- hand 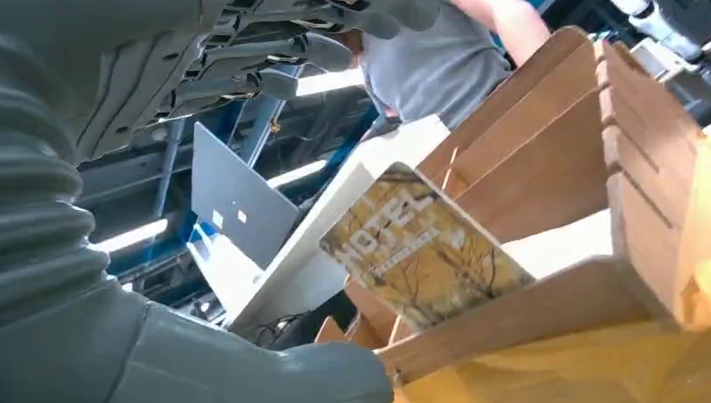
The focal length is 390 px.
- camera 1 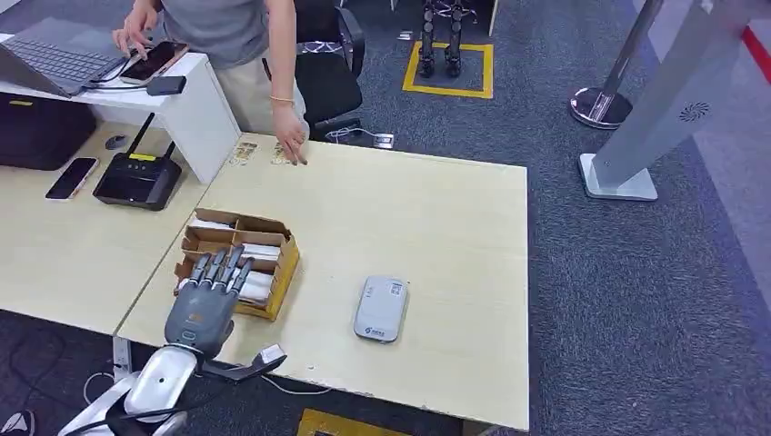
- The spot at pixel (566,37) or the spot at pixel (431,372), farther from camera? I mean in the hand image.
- The spot at pixel (566,37), I'd say.
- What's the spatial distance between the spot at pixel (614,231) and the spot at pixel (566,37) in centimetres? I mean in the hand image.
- 12.9 cm
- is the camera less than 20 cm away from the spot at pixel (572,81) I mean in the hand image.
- yes
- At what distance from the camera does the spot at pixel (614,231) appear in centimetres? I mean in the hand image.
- Maybe 7.9 cm.
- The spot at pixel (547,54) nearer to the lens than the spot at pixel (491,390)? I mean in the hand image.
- no
